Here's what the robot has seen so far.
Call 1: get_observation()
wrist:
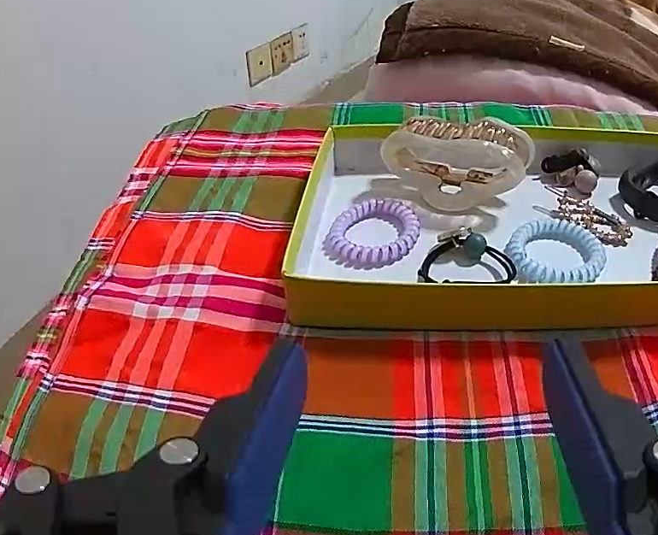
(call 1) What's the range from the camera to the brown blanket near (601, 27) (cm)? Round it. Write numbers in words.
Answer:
fifty-four centimetres
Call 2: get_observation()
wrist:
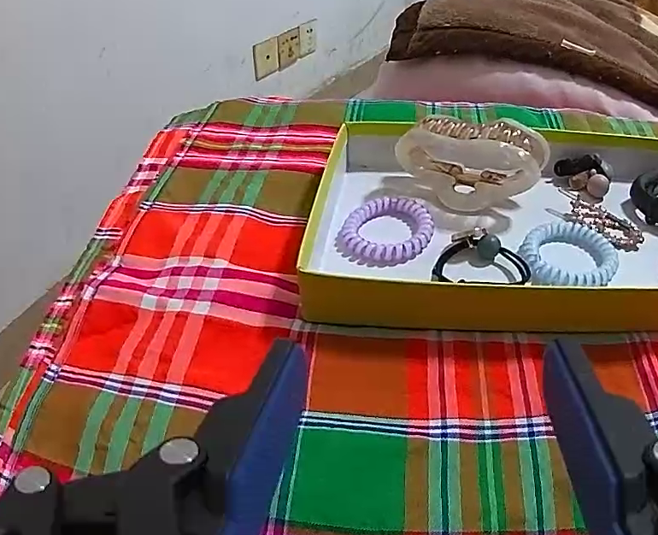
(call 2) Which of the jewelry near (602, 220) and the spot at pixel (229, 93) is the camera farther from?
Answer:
the spot at pixel (229, 93)
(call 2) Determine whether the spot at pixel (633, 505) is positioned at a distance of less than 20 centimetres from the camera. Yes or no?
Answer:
yes
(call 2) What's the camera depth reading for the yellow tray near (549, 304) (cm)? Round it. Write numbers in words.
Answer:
twenty-two centimetres
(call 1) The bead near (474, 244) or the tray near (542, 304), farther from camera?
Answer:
the bead
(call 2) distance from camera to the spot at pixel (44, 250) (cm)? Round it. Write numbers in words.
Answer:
eighty-eight centimetres
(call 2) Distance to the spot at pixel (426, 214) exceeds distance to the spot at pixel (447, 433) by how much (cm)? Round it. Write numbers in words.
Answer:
nine centimetres
